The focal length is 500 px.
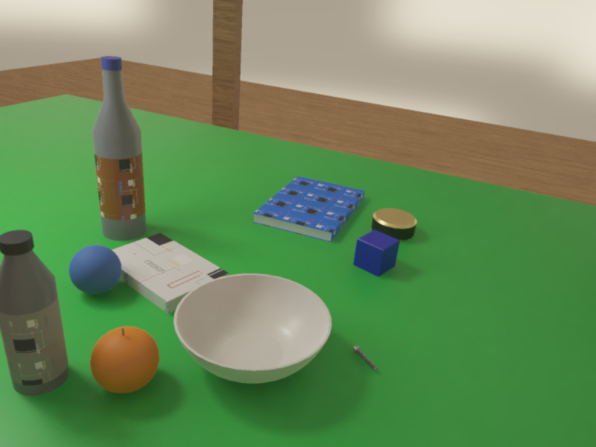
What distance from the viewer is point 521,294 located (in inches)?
32.25

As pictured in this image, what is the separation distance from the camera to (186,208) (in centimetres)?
100.4

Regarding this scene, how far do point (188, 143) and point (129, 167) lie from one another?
58.1cm

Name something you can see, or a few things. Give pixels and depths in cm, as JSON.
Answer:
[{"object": "bowl", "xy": [252, 326], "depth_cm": 67.6}, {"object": "cube", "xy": [376, 252], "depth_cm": 81.7}, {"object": "bottle", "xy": [118, 159], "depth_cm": 80.3}, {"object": "can", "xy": [394, 223], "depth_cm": 94.1}]

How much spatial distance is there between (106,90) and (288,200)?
41.4 cm

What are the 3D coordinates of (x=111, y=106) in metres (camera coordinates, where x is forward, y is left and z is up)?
(0.782, 0.293, 0.184)

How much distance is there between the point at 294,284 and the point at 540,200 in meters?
0.810

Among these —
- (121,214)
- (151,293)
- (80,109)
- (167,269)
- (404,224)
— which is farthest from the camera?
(80,109)

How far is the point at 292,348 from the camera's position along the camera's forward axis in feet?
2.108

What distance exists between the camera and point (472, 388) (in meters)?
0.614

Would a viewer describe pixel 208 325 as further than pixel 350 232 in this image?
No

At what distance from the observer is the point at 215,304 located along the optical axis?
2.200 ft

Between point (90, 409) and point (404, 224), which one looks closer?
point (90, 409)

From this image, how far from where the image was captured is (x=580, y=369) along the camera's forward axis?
664 millimetres

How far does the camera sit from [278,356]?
0.631 meters

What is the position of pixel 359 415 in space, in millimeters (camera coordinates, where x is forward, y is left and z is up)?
(561, -69, -216)

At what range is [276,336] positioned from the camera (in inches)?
26.14

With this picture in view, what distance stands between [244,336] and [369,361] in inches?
6.51
